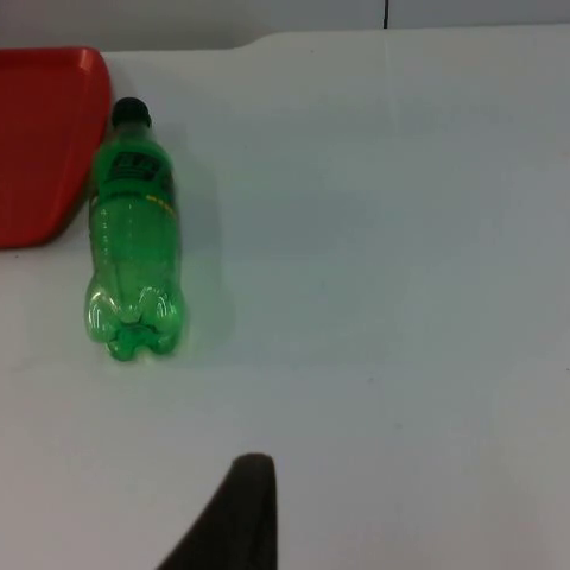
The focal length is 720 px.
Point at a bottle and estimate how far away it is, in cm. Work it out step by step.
Location: (133, 303)
Opposite edges: (90, 229), (177, 229)
Apparent size = 177 - 90 = 87 px
Physical size ≈ 5.7 cm
Distance from the camera = focal length × physical size / apparent size = 720 × 5.7 / 87 = 47.2 cm
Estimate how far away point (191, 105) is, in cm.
65.5
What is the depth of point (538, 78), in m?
0.67
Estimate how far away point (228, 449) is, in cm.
43.3
